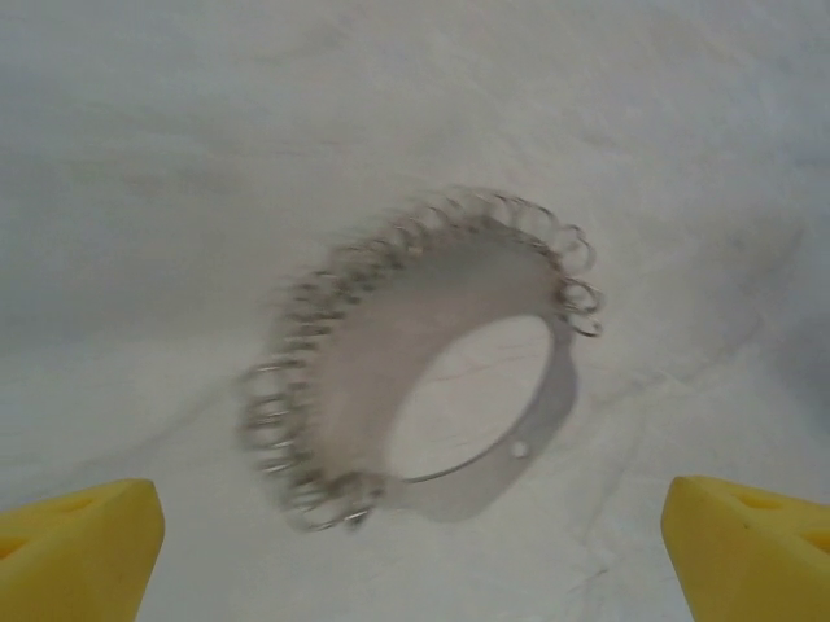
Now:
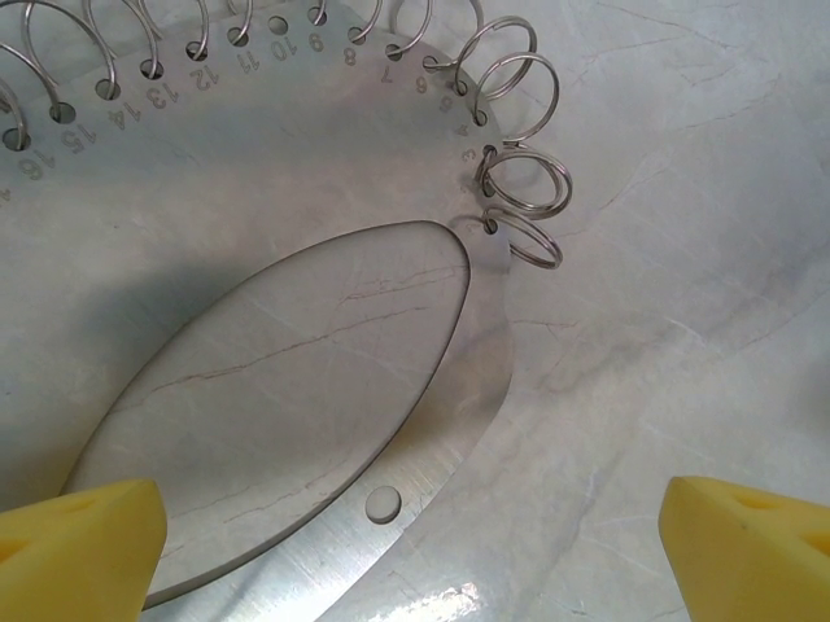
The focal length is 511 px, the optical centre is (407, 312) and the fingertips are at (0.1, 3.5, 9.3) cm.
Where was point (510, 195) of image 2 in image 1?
[572, 302]
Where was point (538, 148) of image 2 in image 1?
[583, 280]
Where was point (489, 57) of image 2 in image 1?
[558, 240]
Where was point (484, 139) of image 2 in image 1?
[557, 276]
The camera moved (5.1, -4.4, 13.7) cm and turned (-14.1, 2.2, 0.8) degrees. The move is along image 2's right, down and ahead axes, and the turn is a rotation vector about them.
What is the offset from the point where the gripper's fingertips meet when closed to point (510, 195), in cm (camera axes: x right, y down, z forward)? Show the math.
Same point in image 1: (572, 302)
Lens distortion: small
Without the rotation = (572, 302) rotated by (14.1, -2.2, -0.8) degrees = (555, 172)
Parallax in x = 555 - 510 = 45 px
Pixels from centre = 555 - 407 = 148 px
Depth = (focal length * move right - pixels from centre * move ahead) / parallax = (511 * 5.1 - 148 * 13.7) / 45 = (2606.1 - 2027.6) / 45 = 578.5 / 45 = 12.9 cm
Right of the camera = (x - centre x) * depth / focal length = (510 - 407) * 12.9 / 511 = 2.6 cm
Down from the camera = (y - centre y) * depth / focal length = (195 - 312) * 12.9 / 511 = -3.0 cm
Offset = (right, down, depth) - fingertips = (2.6, -3.0, 12.9) - (0.1, 3.5, 9.3) = (2.5, -6.5, 3.6) cm
Would closing now pinch that exact spot? no
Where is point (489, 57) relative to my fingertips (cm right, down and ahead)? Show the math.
Same point in image 1: (558, 240)
Lens distortion: small
Without the rotation = (558, 240) rotated by (14.1, -2.2, -0.8) degrees = (544, 104)
Parallax in x = 544 - 489 = 55 px
Pixels from centre = 544 - 407 = 137 px
Depth = (focal length * move right - pixels from centre * move ahead) / parallax = (511 * 5.1 - 137 * 13.7) / 55 = (2606.1 - 1876.9) / 55 = 729.2 / 55 = 13.3 cm
Right of the camera = (x - centre x) * depth / focal length = (489 - 407) * 13.3 / 511 = 2.1 cm
Down from the camera = (y - centre y) * depth / focal length = (57 - 312) * 13.3 / 511 = -6.6 cm
Offset = (right, down, depth) - fingertips = (2.1, -6.6, 13.3) - (0.1, 3.5, 9.3) = (2.0, -10.1, 4.0) cm
Would closing now pinch that exact spot? no
